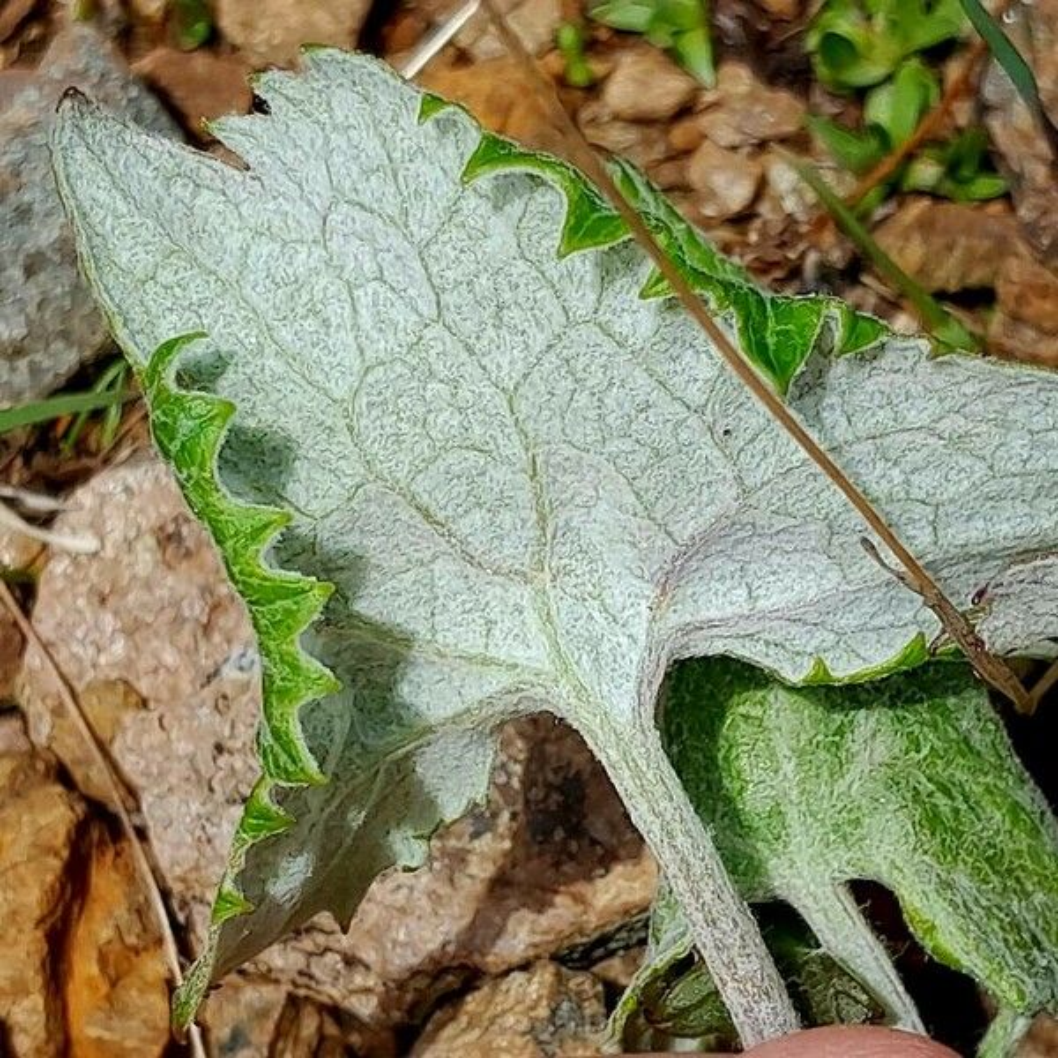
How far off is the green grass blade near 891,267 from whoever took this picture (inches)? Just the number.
10.9
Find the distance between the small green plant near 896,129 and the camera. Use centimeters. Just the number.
31.0
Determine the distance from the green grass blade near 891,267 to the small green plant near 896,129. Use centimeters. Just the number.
3.8
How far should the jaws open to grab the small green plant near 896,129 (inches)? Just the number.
0.9
